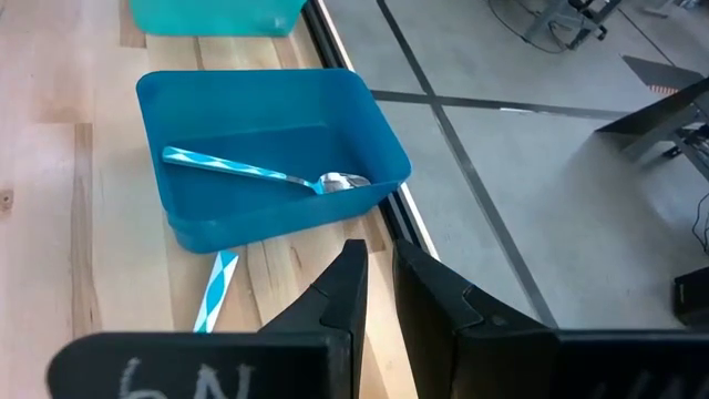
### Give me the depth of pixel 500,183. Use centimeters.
175.1 centimeters.

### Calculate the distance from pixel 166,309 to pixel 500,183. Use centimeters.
173.8 centimeters.

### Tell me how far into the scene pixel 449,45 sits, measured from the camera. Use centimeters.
231.2 centimeters.

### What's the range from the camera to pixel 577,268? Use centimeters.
161.4 centimeters.

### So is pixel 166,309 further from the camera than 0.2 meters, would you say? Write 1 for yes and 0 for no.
1

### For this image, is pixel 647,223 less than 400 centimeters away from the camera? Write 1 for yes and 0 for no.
1

